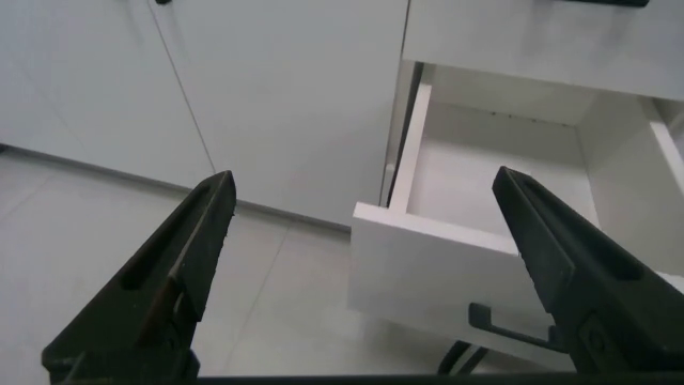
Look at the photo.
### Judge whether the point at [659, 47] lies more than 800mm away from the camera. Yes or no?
No.

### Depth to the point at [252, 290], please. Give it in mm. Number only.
867

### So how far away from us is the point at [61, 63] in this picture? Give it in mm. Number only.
689

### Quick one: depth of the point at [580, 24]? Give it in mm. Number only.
395

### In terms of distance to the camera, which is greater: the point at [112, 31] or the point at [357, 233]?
point at [112, 31]

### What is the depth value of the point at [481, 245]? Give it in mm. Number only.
303

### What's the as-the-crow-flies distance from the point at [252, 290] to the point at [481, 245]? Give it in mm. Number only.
683

